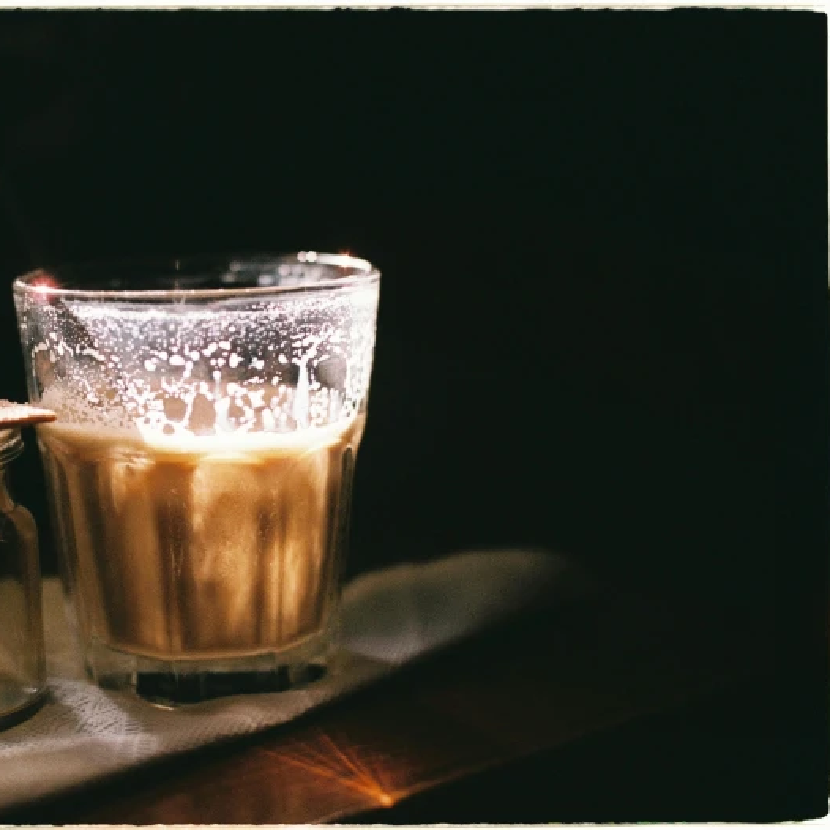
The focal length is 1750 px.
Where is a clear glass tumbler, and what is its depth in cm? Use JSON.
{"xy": [201, 461], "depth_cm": 40.4}
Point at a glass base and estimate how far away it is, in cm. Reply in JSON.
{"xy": [209, 671], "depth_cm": 41.7}
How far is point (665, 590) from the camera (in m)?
0.459
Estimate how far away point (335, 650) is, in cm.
43.1
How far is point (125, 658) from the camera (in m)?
0.422
